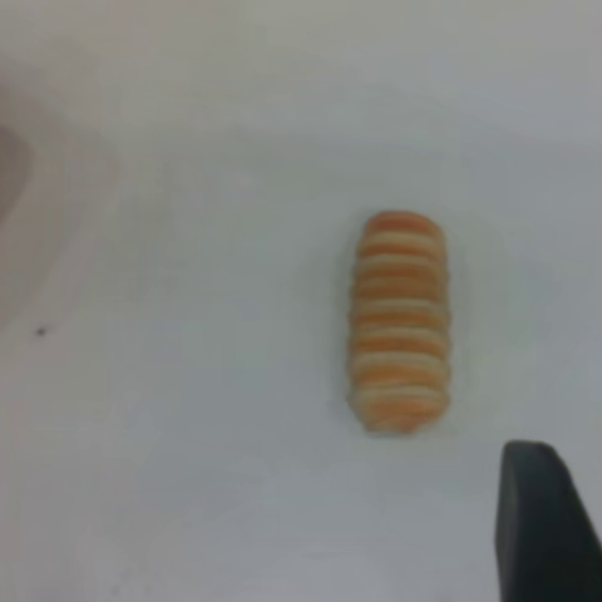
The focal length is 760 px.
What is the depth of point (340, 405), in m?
0.480
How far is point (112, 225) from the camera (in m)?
0.532
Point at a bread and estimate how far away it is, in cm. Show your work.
Location: (400, 320)
Edge pixels: (399, 211), (399, 433)
Size in pixels = 433 - 211 = 222 px
Real size ~ 14.4 cm
Depth = focal length * real size / size in pixels = 760 * 14.4 / 222 = 49.3 cm
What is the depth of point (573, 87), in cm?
58.5
